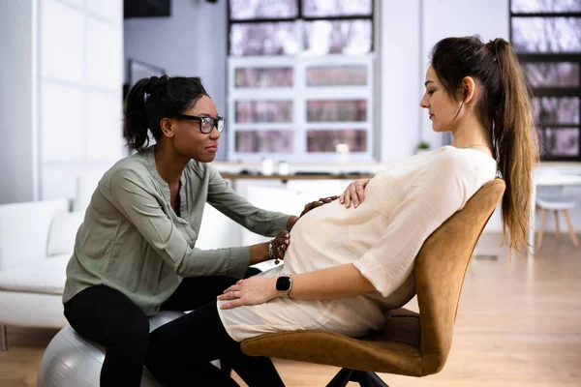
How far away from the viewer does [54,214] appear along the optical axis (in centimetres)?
348

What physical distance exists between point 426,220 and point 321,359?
405 mm

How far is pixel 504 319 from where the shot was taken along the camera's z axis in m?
3.45

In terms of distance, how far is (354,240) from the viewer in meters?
1.33

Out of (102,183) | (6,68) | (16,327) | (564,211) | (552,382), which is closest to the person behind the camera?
(102,183)

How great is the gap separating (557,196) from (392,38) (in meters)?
3.20

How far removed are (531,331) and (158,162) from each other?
8.06 feet

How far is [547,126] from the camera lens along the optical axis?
836cm

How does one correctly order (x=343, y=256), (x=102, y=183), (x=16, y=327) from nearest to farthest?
1. (x=343, y=256)
2. (x=102, y=183)
3. (x=16, y=327)

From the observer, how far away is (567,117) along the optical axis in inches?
329

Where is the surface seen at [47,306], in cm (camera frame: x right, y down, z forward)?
(-115, 54, 268)

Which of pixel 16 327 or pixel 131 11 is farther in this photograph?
pixel 131 11

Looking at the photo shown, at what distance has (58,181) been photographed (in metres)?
4.45

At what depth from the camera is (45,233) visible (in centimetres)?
338

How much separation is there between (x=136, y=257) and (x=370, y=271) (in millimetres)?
794

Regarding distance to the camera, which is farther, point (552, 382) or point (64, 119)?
point (64, 119)

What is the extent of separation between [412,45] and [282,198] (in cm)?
591

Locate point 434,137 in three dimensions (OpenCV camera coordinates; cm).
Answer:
(207, -80, 813)

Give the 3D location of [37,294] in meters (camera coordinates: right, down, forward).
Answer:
(-1.21, 0.48, 2.71)

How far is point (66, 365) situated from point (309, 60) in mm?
7625

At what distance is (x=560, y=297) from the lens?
13.3 feet

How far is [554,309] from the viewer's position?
371 cm

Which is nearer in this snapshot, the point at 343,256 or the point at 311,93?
the point at 343,256
